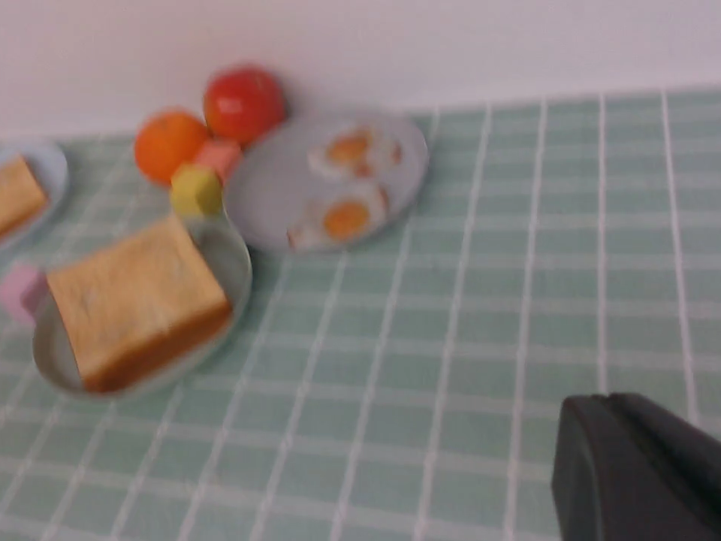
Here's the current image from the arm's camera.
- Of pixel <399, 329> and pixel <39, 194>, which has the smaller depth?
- Pixel <399, 329> is closer.
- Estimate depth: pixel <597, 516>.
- Somewhere near 8.4 cm.
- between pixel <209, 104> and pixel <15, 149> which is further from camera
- The farther one is pixel <15, 149>.
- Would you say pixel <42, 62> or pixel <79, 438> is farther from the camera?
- Pixel <42, 62>.
